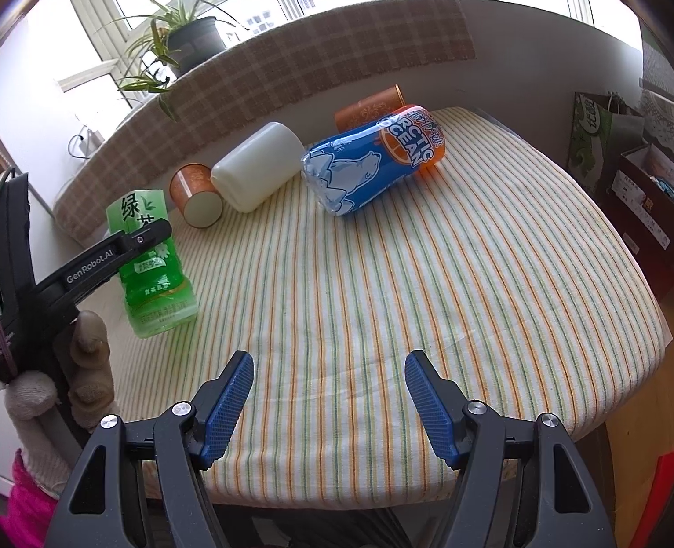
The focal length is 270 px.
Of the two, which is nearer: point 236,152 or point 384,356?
point 384,356

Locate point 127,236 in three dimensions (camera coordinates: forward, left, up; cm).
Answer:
(12.4, 12.4, 2.4)

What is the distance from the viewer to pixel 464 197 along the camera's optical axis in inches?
8.14

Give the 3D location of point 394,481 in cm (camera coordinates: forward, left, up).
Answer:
(10.5, -3.0, -10.4)

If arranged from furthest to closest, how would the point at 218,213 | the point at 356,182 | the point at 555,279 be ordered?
the point at 218,213, the point at 356,182, the point at 555,279

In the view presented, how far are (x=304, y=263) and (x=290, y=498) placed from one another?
17.1 cm

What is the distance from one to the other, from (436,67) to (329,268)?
377 mm

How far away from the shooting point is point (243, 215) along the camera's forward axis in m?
0.297

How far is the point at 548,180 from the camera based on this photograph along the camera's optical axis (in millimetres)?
186

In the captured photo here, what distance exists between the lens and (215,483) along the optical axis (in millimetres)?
122

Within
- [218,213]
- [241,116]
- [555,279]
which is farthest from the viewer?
[241,116]

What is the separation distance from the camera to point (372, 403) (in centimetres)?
13.5

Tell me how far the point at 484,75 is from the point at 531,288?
0.406m

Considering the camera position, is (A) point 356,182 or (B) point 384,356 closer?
(B) point 384,356

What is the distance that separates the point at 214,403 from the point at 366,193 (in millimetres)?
185

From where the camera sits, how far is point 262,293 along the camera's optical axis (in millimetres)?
211

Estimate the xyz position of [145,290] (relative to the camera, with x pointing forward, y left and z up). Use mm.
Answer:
(167, 143, -11)

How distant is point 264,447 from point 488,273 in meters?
0.178

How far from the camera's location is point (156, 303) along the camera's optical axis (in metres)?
0.171

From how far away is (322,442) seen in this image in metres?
0.128

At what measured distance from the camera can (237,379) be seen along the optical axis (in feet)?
0.292

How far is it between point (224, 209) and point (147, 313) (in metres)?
0.195
